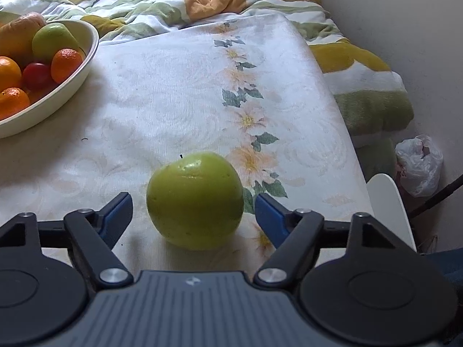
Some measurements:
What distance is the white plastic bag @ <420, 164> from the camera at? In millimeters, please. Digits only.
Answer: 455
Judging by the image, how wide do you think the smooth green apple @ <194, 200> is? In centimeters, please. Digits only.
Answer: 4.6
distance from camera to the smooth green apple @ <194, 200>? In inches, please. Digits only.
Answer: 4.4
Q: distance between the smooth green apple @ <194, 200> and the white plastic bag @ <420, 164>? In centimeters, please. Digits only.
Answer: 63.3
